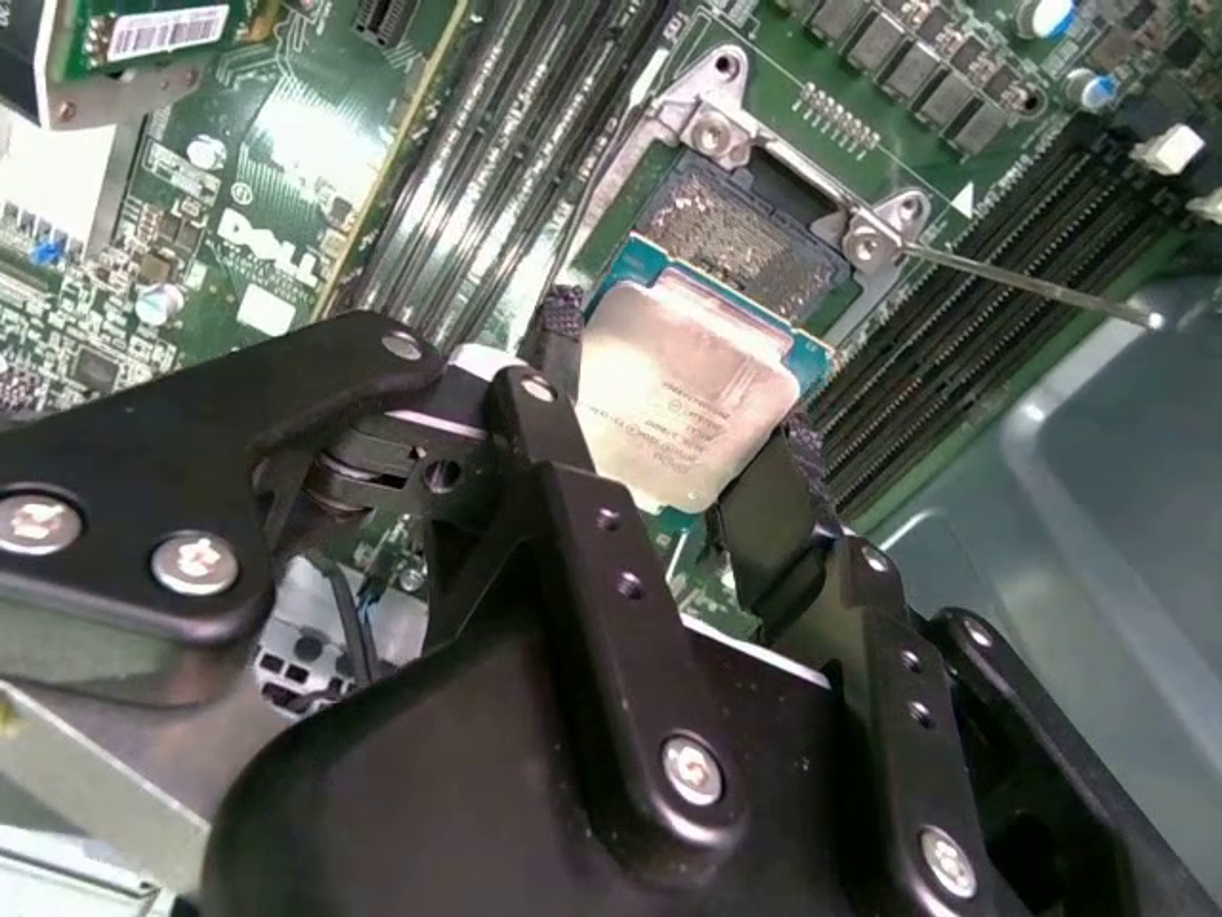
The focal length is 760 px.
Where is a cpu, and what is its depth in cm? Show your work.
Location: (697, 381)
Opposite edges: (581, 333), (763, 443)
Size in pixels = sqrt((763 - 581)**2 + (443 - 333)**2) = 213 px
Physical size ~ 4.2 cm
Depth = focal length * physical size / size in pixels = 760 * 4.2 / 213 = 15.0 cm
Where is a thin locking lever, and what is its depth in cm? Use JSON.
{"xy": [1030, 283], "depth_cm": 14.2}
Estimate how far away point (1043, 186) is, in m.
0.174
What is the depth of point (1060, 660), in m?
0.164
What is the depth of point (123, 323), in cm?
20.7
